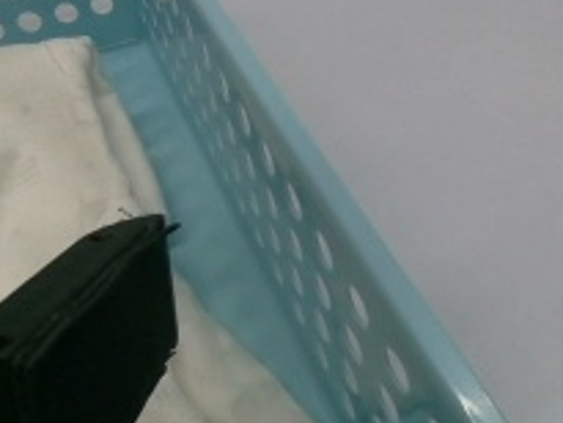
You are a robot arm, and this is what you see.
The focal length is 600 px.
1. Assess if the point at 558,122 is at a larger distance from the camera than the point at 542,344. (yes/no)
yes
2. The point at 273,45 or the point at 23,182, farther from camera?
the point at 273,45
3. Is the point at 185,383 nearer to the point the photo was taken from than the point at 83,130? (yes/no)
yes
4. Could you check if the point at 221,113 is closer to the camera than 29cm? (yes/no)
yes
